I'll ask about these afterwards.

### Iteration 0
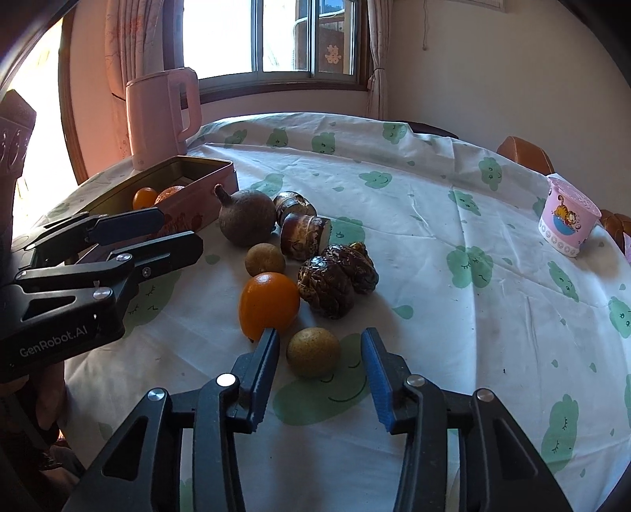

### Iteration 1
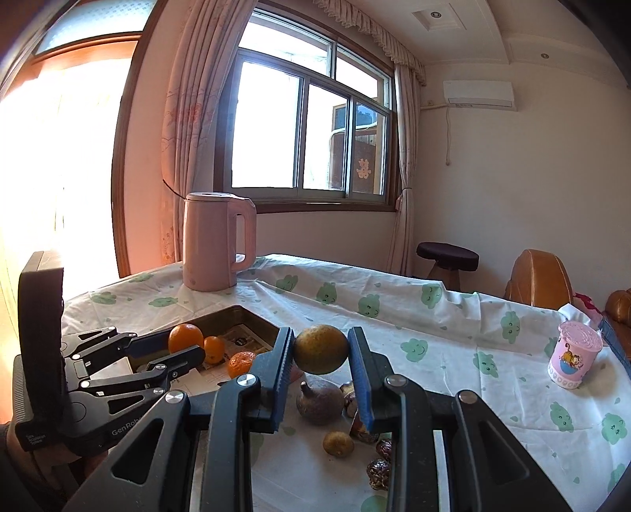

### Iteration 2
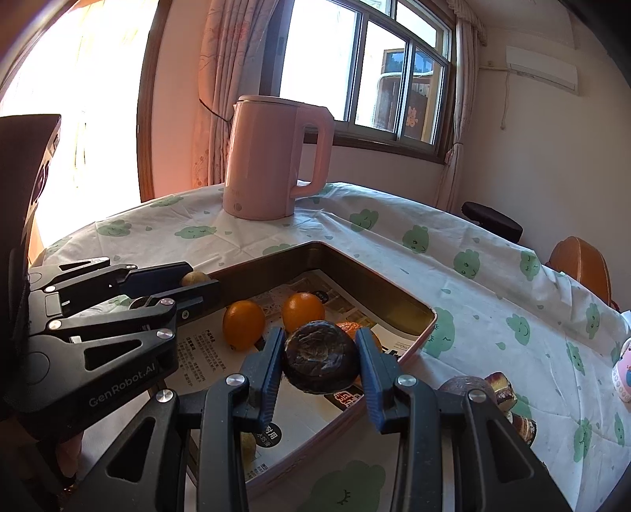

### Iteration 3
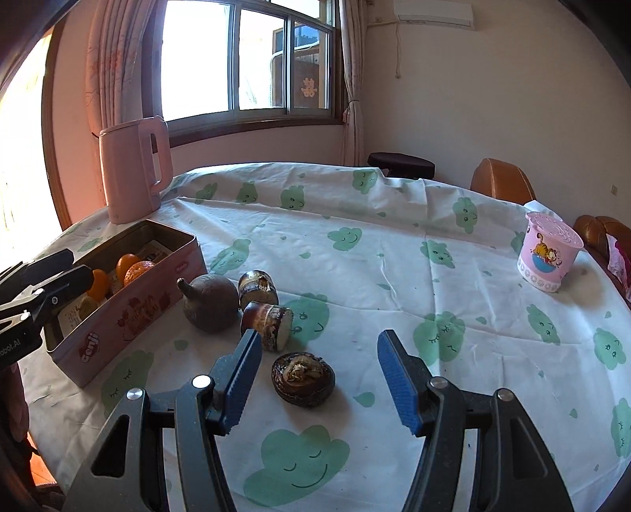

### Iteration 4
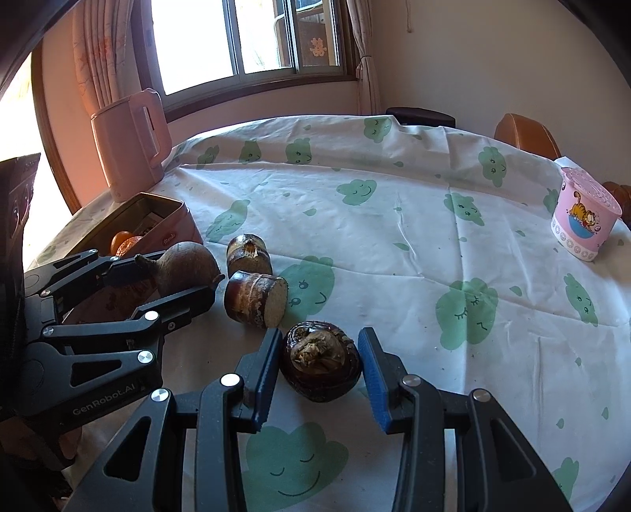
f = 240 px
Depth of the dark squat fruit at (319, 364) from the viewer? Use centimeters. 9.9 centimeters or so.
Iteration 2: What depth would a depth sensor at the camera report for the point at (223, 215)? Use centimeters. Its depth is about 40.0 centimeters.
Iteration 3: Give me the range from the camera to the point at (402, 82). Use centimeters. Estimated at 172.0 centimeters.
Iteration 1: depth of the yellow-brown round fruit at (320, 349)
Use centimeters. Maybe 10.5 centimeters.
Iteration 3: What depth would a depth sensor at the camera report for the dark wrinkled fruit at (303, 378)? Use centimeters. Close to 13.4 centimeters.
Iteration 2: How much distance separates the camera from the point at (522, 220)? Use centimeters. Close to 164.7 centimeters.
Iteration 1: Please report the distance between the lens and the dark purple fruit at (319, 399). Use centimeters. Roughly 20.9 centimeters.
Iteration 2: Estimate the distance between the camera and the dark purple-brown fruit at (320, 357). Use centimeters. It's about 10.2 centimeters away.
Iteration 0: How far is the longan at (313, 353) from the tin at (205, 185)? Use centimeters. Straight line: 18.7 centimeters.
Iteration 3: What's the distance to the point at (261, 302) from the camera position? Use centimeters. Maybe 17.7 centimeters.
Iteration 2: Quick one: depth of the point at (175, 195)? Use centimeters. The camera is 40.8 centimeters from the point at (175, 195).
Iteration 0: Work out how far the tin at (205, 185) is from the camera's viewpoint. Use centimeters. It's 20.2 centimeters away.
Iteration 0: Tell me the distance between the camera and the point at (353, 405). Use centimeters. Approximately 10.7 centimeters.
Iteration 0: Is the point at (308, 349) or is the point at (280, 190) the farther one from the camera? My answer is the point at (280, 190).
